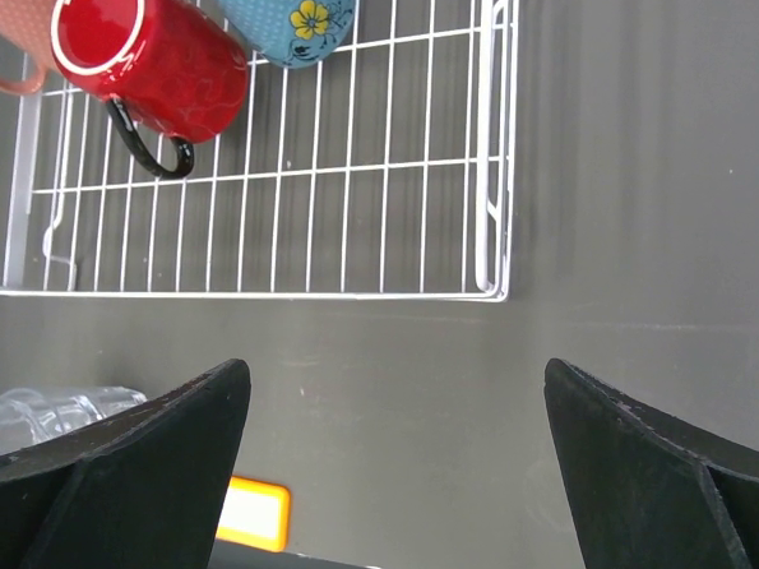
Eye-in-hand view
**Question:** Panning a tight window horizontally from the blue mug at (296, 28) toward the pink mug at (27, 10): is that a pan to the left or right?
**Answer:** left

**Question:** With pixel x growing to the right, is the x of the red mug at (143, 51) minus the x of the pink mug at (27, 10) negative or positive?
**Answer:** positive

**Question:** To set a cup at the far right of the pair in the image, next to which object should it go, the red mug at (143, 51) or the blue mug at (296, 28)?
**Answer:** the blue mug

